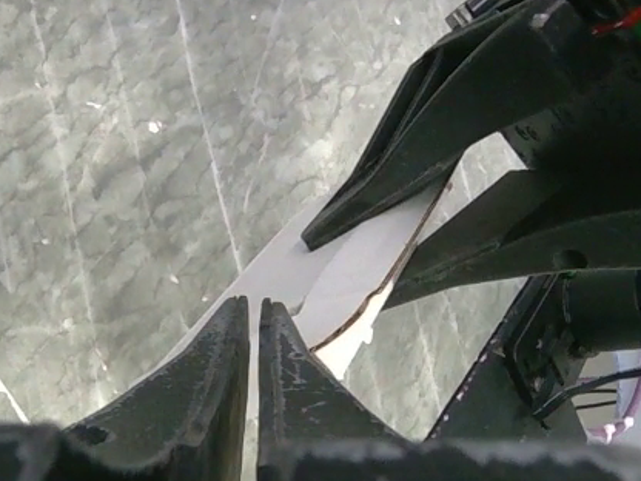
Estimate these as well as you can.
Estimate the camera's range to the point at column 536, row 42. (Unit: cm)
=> 14.5
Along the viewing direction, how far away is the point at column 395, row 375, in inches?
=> 14.9
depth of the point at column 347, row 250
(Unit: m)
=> 0.205
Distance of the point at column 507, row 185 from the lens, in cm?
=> 23.6
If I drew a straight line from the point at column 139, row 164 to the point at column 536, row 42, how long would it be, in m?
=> 0.188
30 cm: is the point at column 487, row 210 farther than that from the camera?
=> nope
